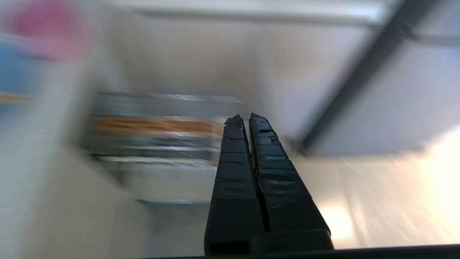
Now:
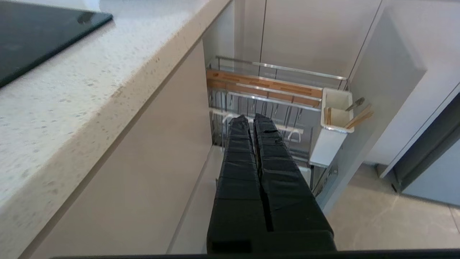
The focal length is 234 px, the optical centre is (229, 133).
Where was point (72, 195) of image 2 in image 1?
out of view
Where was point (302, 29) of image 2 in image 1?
[190, 56]
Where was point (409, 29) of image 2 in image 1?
[287, 49]
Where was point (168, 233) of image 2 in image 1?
out of view
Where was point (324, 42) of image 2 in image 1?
[216, 64]
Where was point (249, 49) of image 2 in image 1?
[142, 78]
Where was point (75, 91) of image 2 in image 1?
out of view
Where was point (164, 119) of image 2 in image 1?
out of view
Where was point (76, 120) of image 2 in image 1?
out of view
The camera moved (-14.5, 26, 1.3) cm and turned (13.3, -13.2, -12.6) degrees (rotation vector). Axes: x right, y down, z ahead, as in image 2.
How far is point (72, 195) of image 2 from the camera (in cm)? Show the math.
Same point in image 1: out of view, so can't triangulate
Estimated depth: about 21.5 cm
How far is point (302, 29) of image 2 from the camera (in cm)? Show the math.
Same point in image 1: (190, 56)
Lens distortion: small
Without the rotation = (190, 56) rotated by (-13.3, 13.2, 12.6) degrees = (256, 112)
Disparity in y = 112 - 29 = 83 px
Pixels from centre = 112 - 133 = -21 px
Depth = (focal length * move down - pixels from centre * move ahead) / disparity = (234 * 26 - (-21) * 1.3) / 83 = (6084 - (-27.3)) / 83 = 6111.3 / 83 = 73.6 cm
